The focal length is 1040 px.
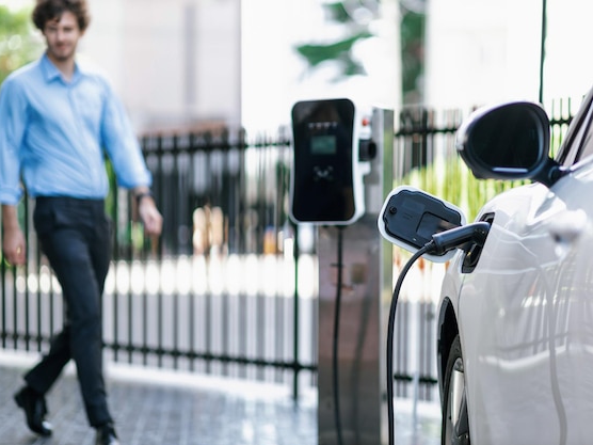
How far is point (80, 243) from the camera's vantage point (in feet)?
15.9

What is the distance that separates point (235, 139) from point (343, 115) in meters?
3.08

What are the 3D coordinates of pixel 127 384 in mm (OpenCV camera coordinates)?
(-1177, 1129, 7207)

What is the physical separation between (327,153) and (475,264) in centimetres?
202

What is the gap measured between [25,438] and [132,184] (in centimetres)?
146

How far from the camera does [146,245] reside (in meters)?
8.61

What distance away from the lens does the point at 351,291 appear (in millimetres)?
4473

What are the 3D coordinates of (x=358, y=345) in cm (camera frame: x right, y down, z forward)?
(27, 53, 445)

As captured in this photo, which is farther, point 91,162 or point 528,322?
point 91,162

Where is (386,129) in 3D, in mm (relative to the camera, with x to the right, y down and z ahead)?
(390, -402, 4484)

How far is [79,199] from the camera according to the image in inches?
193

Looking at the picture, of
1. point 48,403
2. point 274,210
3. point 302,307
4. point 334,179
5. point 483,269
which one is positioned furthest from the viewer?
point 302,307

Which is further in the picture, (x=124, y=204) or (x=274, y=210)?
(x=124, y=204)

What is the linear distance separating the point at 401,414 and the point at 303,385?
3.71 ft

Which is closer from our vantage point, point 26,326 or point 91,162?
point 91,162

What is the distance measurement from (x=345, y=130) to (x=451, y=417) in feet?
5.82

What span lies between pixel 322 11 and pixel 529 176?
33.9 m

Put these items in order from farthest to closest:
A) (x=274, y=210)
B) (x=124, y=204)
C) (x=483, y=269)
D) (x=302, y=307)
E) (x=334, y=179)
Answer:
1. (x=302, y=307)
2. (x=124, y=204)
3. (x=274, y=210)
4. (x=334, y=179)
5. (x=483, y=269)

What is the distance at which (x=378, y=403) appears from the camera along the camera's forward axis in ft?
14.6

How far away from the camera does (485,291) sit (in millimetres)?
2232

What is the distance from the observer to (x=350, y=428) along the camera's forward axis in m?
4.48

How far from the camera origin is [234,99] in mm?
43656

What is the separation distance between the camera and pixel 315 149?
14.4ft
